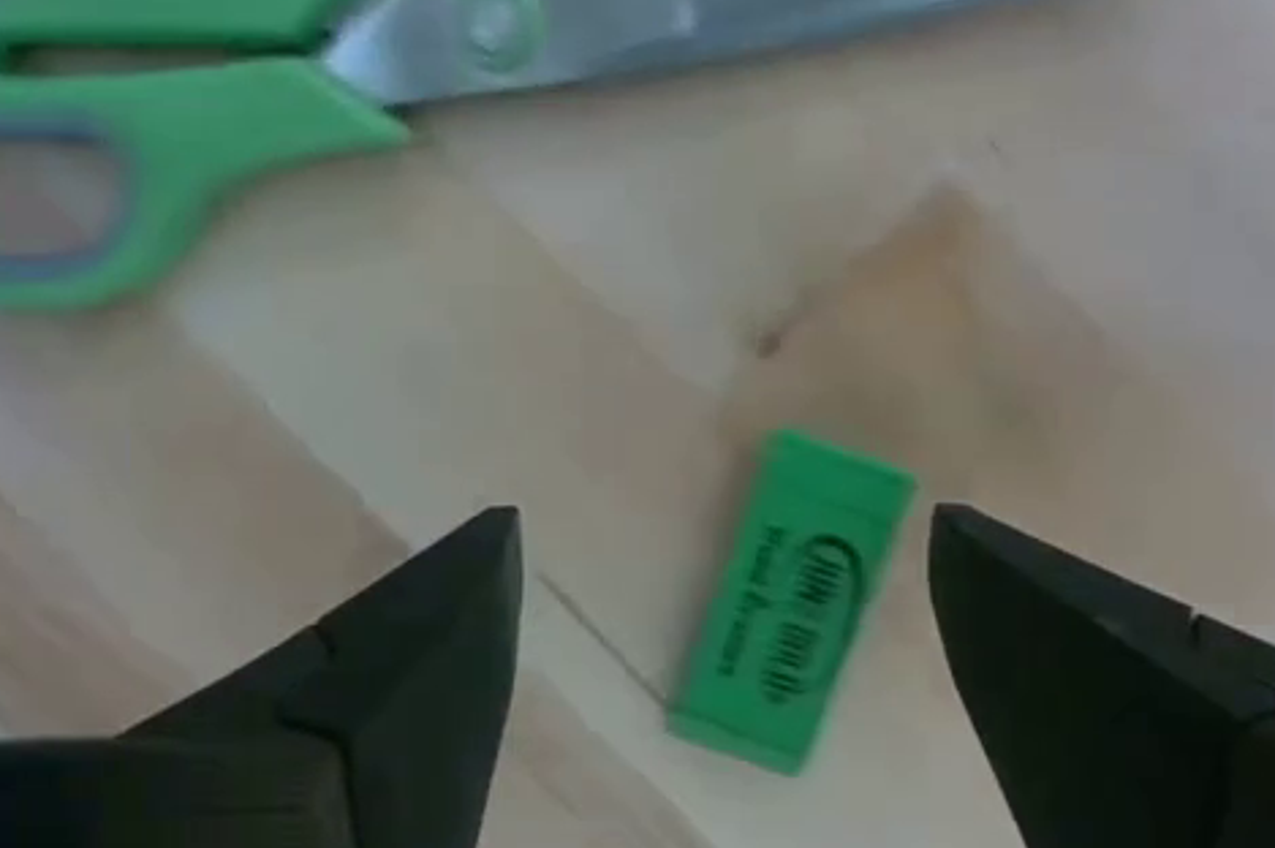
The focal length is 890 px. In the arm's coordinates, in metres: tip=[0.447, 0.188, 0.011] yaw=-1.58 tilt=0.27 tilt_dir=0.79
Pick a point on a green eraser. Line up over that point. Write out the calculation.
Green eraser: at (792, 599)
Going straight down, the gripper lands at: (766, 515)
Gap right in the picture ≈ 0.003 m
Gap up in the picture ≈ -0.011 m
Picture right, in the arm's axes = (cos(yaw), sin(yaw)) = (cos(-1.58), sin(-1.58)) = (-0.009, -1.000)
Picture up, in the arm's axes = (-sin(yaw), cos(yaw)) = (1.000, -0.009)
Move = gap right × picture right + gap up × picture up = 0.003 × (-0.009, -1.000) + (-0.011) × (1.000, -0.009) = (-0.011, -0.003) m
New position = tip + move = (0.447, 0.188) + (-0.011, -0.003) = (0.436, 0.185) m
Distance to move = √((-0.011)² + (-0.003)²) = 0.011 m
Already lined up (within 0.02 m)? 0.011 < 0.02, so yes
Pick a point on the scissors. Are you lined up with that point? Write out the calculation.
Scissors: at (156, 72)
Going straight down, the gripper lands at: (766, 515)
Gap right in the picture ≈ -0.088 m
Gap up in the picture ≈ 0.061 m
Picture right, in the arm's axes = (cos(yaw), sin(yaw)) = (cos(-1.58), sin(-1.58)) = (-0.009, -1.000)
Picture up, in the arm's axes = (-sin(yaw), cos(yaw)) = (1.000, -0.009)
Move = gap right × picture right + gap up × picture up = -0.088 × (-0.009, -1.000) + 0.061 × (1.000, -0.009) = (0.062, 0.087) m
New position = tip + move = (0.447, 0.188) + (0.062, 0.087) = (0.509, 0.275) m
Distance to move = √(0.062² + 0.087²) = 0.107 m
Lined up (within 0.02 m)? 0.107 ≥ 0.02, so no
